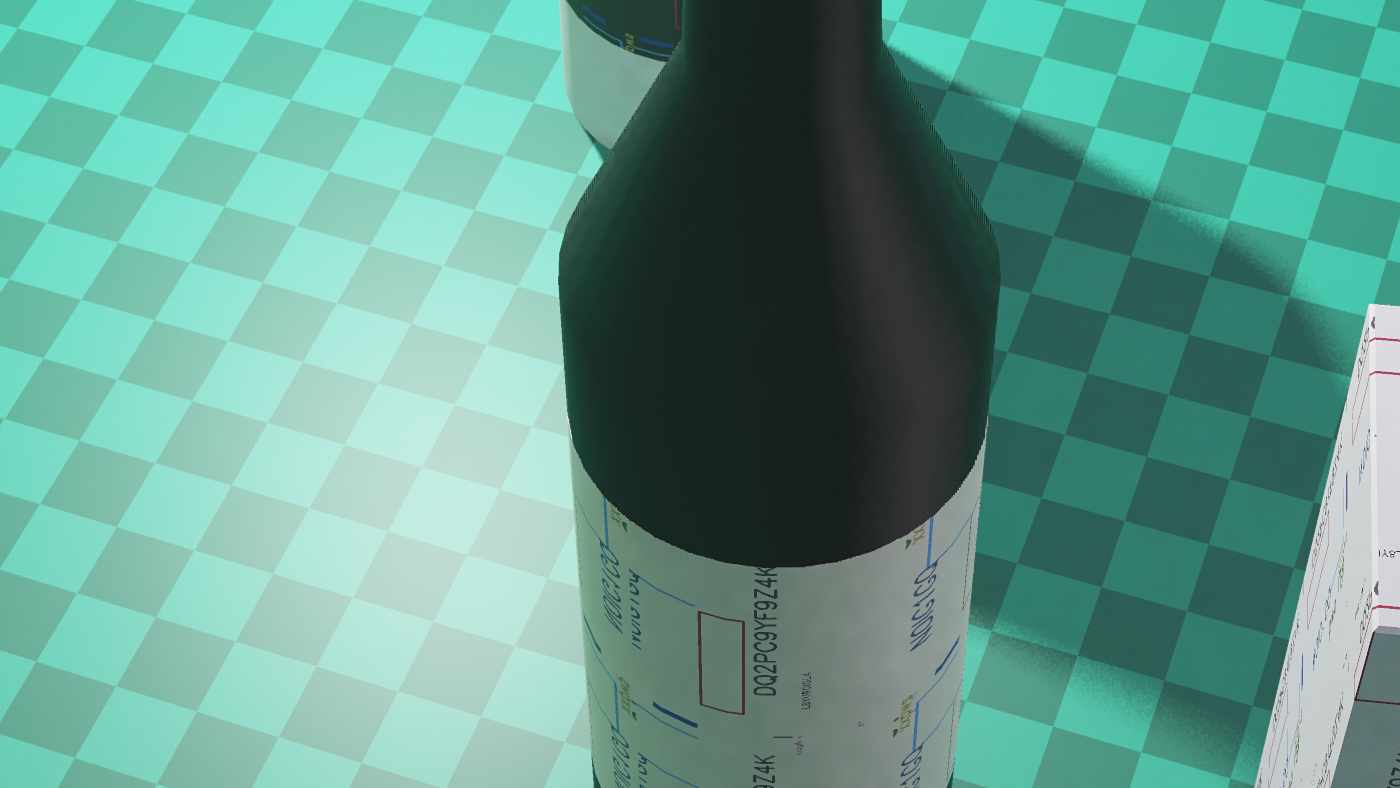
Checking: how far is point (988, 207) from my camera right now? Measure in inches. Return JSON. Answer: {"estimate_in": 31.3}
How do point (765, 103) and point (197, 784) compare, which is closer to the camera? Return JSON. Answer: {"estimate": "point (765, 103)"}
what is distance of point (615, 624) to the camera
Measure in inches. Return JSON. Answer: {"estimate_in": 22.8}
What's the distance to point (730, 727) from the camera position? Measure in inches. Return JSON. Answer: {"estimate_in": 22.9}
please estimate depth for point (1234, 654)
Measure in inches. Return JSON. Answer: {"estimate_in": 27.9}
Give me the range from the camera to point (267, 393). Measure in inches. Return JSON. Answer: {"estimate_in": 29.9}
